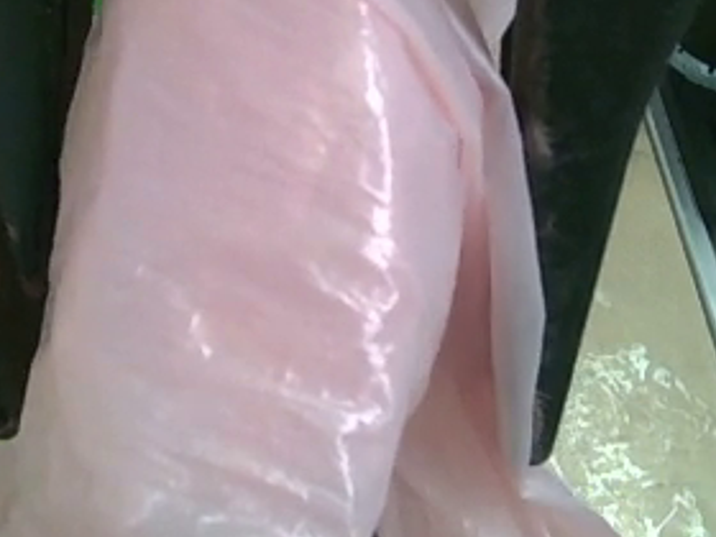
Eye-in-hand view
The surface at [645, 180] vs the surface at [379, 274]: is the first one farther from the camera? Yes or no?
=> yes
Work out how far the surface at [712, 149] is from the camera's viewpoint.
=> About 468 millimetres.
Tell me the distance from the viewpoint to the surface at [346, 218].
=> 71 millimetres from the camera.
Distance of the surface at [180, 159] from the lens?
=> 71 millimetres or so.
